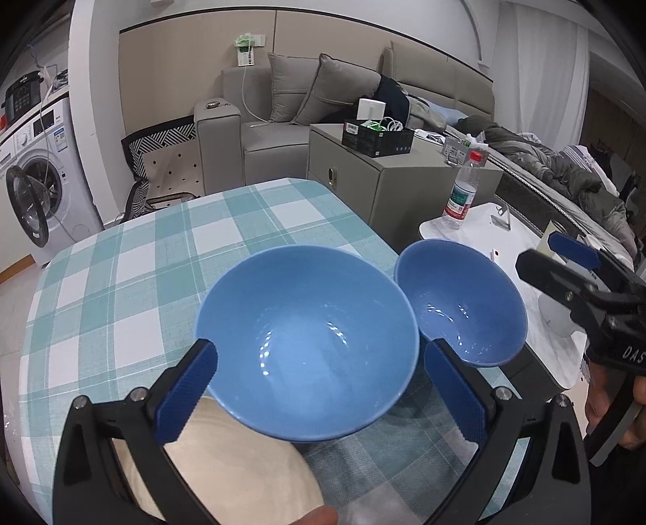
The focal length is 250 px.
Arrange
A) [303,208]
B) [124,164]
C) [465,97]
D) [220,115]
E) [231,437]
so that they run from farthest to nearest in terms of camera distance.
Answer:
[465,97] > [124,164] > [220,115] > [303,208] > [231,437]

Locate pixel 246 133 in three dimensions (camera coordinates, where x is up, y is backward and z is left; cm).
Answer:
(67.9, -107.9, 37.7)

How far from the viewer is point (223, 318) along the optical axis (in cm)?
19.5

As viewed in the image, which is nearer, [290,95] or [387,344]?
[387,344]

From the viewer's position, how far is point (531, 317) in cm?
42.0

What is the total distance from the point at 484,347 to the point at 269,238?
0.344m

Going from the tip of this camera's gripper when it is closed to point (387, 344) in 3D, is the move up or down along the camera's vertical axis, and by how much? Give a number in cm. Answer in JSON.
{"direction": "down", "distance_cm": 2.8}

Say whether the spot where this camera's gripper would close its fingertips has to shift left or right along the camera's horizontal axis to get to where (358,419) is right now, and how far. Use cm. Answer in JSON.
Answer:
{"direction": "right", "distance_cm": 2.3}

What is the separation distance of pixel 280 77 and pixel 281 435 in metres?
1.573

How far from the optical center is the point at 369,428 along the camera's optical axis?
203mm

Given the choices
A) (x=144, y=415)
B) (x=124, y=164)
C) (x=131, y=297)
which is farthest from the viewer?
(x=124, y=164)

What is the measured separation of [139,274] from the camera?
1.011 ft

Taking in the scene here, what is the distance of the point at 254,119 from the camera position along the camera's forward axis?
4.392 feet

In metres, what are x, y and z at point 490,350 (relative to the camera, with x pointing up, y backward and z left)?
(-0.092, -0.220, -0.189)

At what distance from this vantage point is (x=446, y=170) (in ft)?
2.067

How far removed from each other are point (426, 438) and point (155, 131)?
187.7 cm

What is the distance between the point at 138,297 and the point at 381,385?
329mm

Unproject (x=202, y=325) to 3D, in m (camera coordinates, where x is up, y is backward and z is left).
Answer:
(-0.044, -0.173, 0.093)

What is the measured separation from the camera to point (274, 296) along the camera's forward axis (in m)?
0.236

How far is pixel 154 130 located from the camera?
116.2 cm

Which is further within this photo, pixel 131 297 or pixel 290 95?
pixel 290 95

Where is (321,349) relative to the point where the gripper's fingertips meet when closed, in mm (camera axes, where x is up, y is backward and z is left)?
(-43, -101, -1)

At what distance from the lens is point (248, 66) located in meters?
1.115

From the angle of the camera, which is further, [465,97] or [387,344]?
[465,97]

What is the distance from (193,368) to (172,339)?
215 mm

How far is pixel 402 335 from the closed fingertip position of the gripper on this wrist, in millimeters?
86

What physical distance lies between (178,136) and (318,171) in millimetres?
1181
